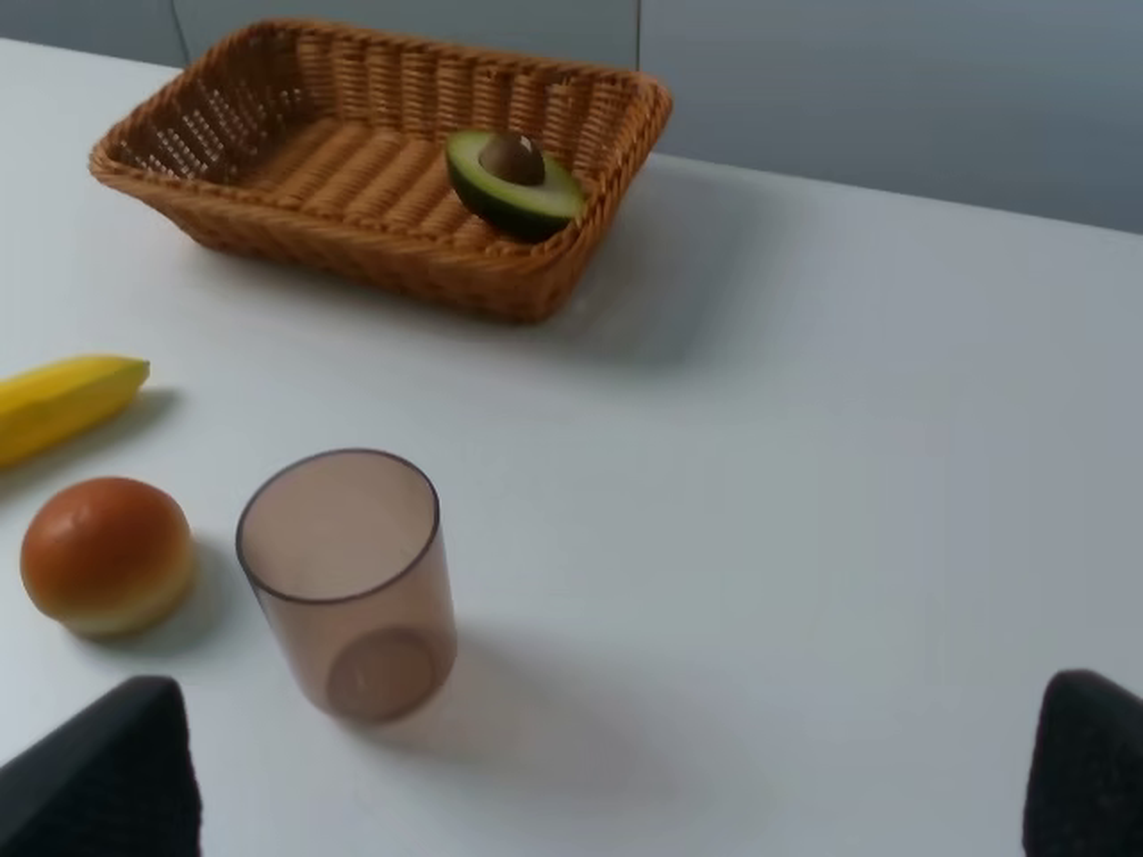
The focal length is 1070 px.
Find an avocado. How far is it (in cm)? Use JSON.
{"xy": [513, 186], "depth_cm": 58.9}
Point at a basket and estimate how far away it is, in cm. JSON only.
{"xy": [292, 150], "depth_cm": 69.2}
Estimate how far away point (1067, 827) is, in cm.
11.0
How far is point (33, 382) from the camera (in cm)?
50.5
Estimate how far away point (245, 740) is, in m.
0.417
